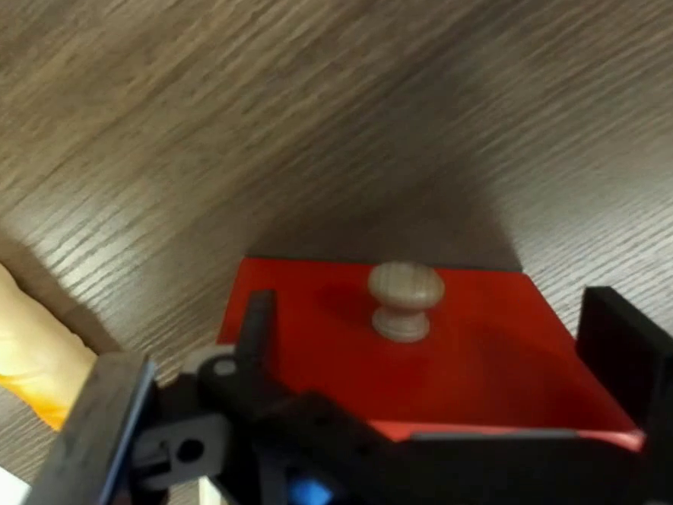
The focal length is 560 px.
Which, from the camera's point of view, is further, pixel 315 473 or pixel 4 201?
pixel 4 201

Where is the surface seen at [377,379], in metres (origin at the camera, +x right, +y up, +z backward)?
(0.011, -0.035, -0.155)

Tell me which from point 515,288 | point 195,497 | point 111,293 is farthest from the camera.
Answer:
point 195,497

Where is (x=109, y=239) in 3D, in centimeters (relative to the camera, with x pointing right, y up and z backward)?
(-9.0, 0.5, -22.2)

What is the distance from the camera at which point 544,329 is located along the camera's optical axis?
0.184m

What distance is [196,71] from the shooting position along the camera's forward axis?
0.616ft

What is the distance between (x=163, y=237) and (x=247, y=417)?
0.457 feet

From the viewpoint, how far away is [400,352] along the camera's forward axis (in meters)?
0.167

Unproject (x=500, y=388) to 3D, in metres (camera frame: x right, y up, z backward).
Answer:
(0.045, -0.037, -0.154)

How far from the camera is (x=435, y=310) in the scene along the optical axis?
192 mm

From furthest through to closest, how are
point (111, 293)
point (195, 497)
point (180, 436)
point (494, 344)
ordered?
point (195, 497) → point (111, 293) → point (494, 344) → point (180, 436)

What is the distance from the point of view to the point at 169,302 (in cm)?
23.7

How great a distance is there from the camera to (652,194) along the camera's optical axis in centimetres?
20.7

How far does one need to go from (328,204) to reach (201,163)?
50mm

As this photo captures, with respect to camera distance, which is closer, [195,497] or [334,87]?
[334,87]

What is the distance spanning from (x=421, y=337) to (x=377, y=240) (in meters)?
0.056

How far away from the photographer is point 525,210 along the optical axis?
0.212m

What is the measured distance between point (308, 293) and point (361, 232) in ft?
0.119

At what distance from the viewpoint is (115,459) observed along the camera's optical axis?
0.088 m

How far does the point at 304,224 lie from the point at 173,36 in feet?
0.264

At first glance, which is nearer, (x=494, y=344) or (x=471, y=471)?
(x=471, y=471)

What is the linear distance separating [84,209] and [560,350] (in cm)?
17.8

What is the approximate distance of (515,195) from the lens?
0.209 m
